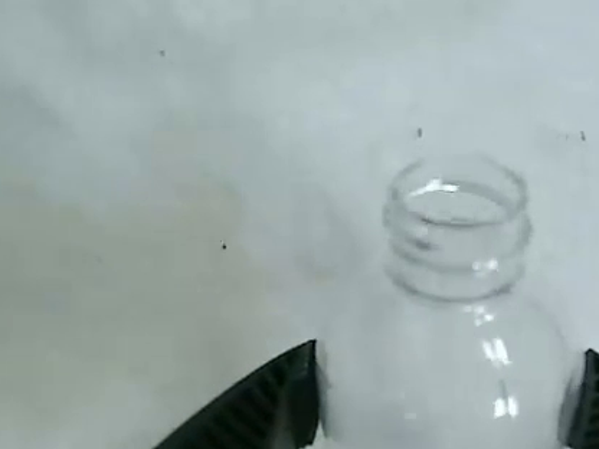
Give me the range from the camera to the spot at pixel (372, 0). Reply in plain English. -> Roughly 6.3 inches from the viewpoint.
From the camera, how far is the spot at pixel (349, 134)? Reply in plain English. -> The spot at pixel (349, 134) sits about 6.3 inches away.
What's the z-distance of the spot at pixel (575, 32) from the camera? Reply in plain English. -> I'd estimate 6.5 inches.
